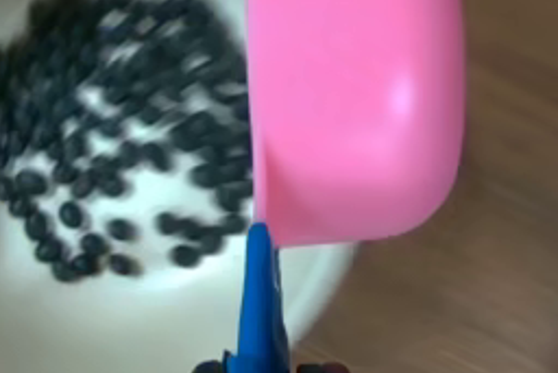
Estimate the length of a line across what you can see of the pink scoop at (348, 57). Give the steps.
Physical span ≈ 3.4 cm
Opposite edges: (247, 57), (463, 57)
Span in pixels = 463 - 247 = 216 px
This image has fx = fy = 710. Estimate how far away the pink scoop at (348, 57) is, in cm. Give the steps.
Depth = focal length × physical span / span in pixels = 710 × 3.4 / 216 = 11.2 cm
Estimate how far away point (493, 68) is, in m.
0.297
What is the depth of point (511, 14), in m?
0.296
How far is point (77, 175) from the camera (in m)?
0.268
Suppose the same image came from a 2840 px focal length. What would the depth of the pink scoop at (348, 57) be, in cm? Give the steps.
Depth = focal length × physical span / span in pixels = 2840 × 3.4 / 216 = 44.7 cm
